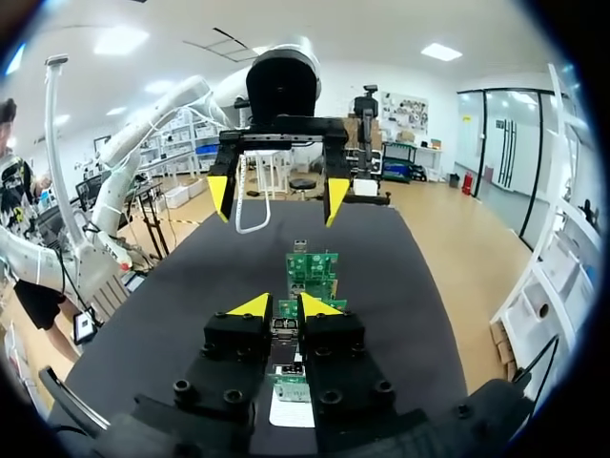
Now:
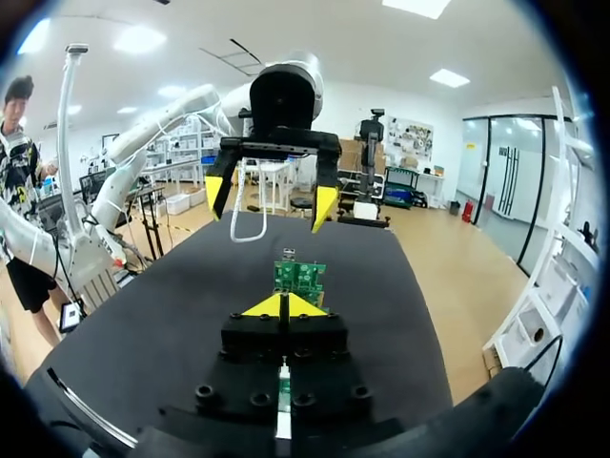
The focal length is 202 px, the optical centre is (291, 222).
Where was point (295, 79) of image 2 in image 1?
[295, 65]
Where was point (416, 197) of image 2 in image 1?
[415, 170]
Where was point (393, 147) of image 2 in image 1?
[388, 122]
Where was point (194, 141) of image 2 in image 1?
[187, 133]
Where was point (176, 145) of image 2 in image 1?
[169, 139]
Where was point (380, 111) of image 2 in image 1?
[373, 87]
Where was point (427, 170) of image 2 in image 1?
[424, 143]
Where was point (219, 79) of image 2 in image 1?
[207, 69]
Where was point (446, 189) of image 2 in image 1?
[444, 162]
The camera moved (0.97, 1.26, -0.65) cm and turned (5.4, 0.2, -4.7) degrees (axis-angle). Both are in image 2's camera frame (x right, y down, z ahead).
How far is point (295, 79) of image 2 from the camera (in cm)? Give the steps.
In image 1: (295, 65)
Lens distortion: too large to triangulate
Depth by eye ≈ 15.8 cm
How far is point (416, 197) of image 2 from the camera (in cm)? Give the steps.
In image 1: (415, 170)
Lens distortion: too large to triangulate
Depth by eye ≈ 372.9 cm
